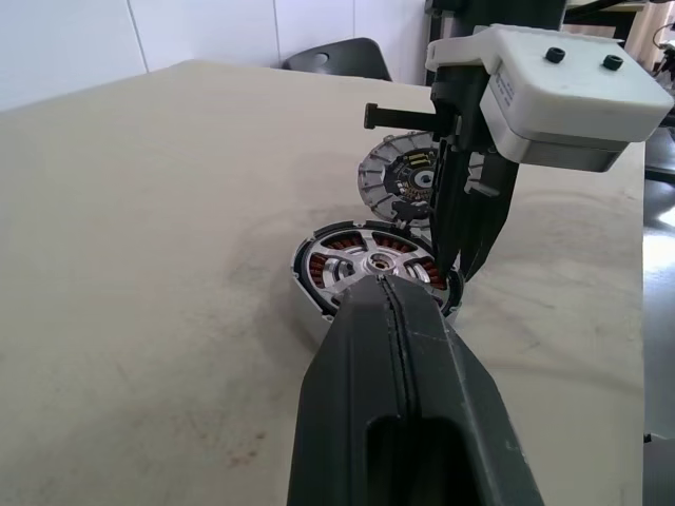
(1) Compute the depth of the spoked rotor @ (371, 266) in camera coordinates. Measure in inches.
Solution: Approx. 8.6 inches
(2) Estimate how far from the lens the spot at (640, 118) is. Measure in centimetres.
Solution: Approx. 12.1 centimetres
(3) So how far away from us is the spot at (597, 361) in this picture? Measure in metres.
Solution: Approx. 0.204 metres
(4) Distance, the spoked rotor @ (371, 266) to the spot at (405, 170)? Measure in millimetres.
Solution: Approx. 93 millimetres
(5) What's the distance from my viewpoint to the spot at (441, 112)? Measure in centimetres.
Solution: Approx. 19.6 centimetres
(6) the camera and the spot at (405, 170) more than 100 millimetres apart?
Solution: Yes
